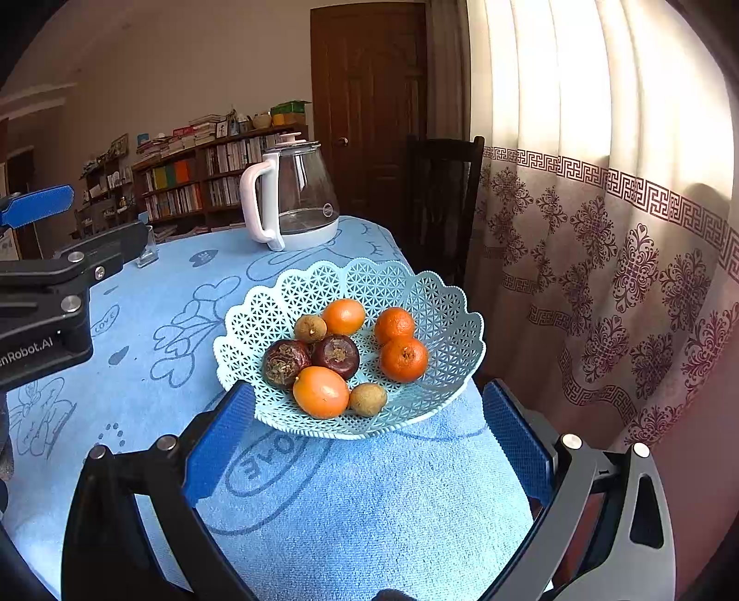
Which one is more distant from the lens: the point at [323, 137] or the point at [147, 440]? Answer in a sentence.
=> Between the point at [323, 137] and the point at [147, 440], the greater distance from the camera belongs to the point at [323, 137].
Is the point at [452, 106] more in the foreground than the point at [226, 180]? Answer yes or no.
=> yes
Please report the distance between the lens and the point at [205, 211]. Answer in a sentence.
=> In camera coordinates, the point at [205, 211] has a depth of 1.89 m.
Find the distance between the point at [376, 191] and the camera. Answer in a sentence.
=> The depth of the point at [376, 191] is 1.96 m.
camera to the point at [266, 460] distance pls
Answer in a sentence.
=> The depth of the point at [266, 460] is 0.17 m.
